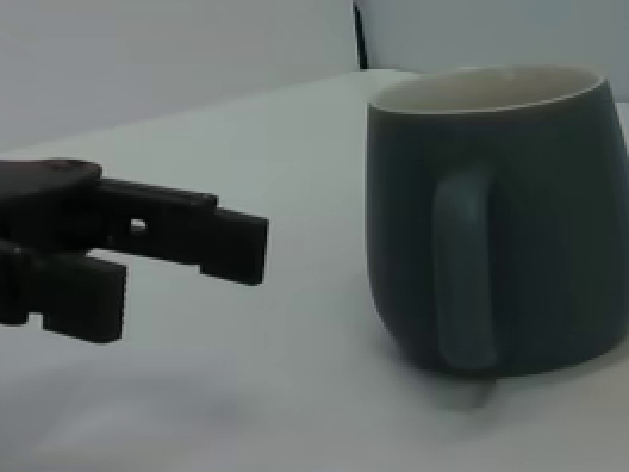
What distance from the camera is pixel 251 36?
1.023m

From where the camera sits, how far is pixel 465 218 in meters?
0.447

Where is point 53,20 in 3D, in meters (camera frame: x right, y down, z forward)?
(-0.170, -0.141, 0.938)

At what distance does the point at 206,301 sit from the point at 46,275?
0.217 metres

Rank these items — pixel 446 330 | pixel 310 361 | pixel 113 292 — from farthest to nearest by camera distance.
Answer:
pixel 310 361 > pixel 446 330 > pixel 113 292

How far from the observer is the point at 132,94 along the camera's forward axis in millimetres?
980

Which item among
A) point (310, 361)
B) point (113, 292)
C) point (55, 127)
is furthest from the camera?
point (55, 127)

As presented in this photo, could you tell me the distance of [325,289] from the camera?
58.6cm

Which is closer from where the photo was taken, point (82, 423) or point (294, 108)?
point (82, 423)

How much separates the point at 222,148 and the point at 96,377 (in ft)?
1.186

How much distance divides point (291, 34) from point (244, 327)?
20.41 inches

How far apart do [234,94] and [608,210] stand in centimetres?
58.3

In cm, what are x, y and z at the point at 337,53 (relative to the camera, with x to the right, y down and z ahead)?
(1.7, -13.6, 106.8)

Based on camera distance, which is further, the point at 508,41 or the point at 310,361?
the point at 508,41

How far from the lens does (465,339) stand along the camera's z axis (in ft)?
1.483

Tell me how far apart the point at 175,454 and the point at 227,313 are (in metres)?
0.128

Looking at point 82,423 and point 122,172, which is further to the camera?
point 122,172

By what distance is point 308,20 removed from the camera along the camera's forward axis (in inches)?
41.25

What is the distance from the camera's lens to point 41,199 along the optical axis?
414 millimetres

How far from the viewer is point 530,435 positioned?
0.433 meters

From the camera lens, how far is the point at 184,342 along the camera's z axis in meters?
0.550

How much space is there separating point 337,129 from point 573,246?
0.433 m

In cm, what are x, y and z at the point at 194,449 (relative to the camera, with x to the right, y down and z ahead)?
(-3.7, 6.5, 45.4)
